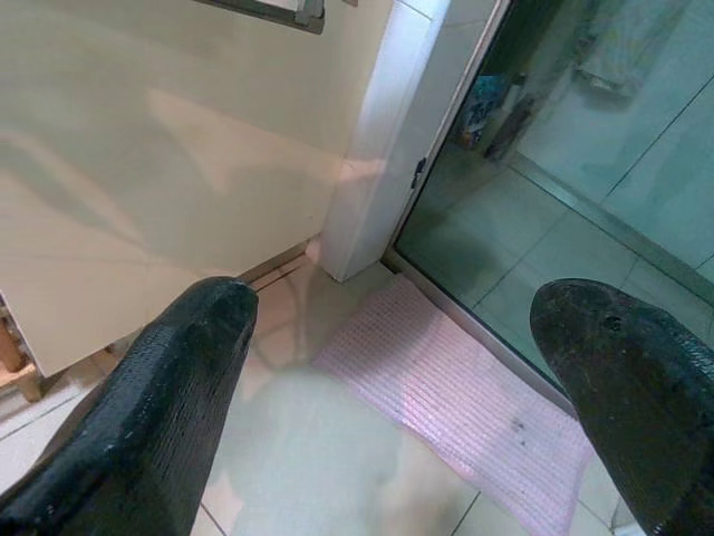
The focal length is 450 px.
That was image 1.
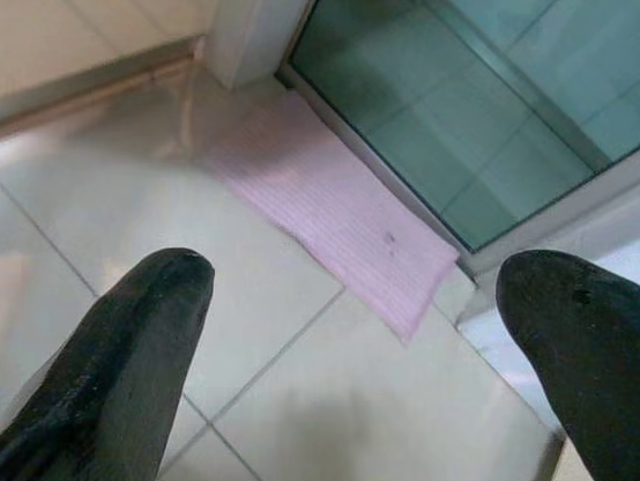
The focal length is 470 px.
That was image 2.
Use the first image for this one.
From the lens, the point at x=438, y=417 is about 874 millimeters away.
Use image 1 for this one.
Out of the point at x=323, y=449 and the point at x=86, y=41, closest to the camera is the point at x=86, y=41.
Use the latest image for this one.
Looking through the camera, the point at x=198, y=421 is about 732 millimeters away.
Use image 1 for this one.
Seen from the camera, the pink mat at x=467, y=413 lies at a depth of 894 millimeters.
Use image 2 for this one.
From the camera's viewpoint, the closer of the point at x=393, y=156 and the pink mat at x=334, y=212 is the pink mat at x=334, y=212.
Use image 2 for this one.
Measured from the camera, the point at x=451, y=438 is 886 millimeters away.
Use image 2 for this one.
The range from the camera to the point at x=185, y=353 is 93 millimeters.
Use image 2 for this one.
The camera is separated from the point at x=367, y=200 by 1035 millimeters.
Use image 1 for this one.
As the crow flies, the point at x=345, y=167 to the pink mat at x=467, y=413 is 541 millimeters.
